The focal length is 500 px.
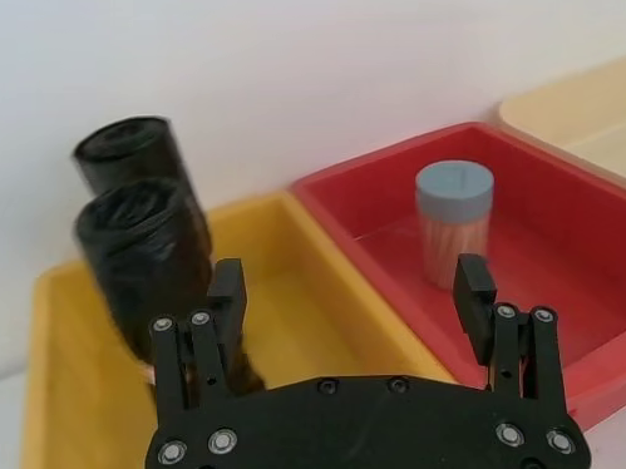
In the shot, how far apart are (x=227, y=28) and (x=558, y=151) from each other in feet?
0.85

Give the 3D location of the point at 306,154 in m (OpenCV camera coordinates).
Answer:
(-0.005, -0.062, 0.387)

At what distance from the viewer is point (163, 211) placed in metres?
0.19

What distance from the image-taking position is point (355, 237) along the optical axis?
0.43 meters

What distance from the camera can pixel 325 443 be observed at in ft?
0.34

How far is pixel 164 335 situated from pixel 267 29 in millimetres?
249

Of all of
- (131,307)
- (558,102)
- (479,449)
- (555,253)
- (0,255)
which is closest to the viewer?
(479,449)

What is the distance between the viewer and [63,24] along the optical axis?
0.28 meters

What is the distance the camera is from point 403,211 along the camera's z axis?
448mm

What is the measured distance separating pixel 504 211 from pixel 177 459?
388 mm

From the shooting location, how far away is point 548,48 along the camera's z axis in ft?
1.50

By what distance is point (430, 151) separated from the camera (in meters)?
0.43

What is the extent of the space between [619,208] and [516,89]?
18.7cm

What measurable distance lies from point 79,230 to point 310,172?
0.23m

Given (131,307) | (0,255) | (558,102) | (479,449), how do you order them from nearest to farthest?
(479,449)
(131,307)
(0,255)
(558,102)

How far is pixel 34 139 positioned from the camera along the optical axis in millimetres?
298

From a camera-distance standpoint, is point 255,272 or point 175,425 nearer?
point 175,425

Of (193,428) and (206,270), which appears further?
(206,270)

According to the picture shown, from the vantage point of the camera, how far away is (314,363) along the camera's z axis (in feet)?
1.09

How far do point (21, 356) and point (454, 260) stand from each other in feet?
1.06

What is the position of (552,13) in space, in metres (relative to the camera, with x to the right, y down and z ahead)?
(0.221, -0.205, 0.439)

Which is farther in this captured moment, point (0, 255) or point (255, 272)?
point (255, 272)

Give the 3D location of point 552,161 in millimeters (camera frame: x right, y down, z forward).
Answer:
(184, -56, 369)
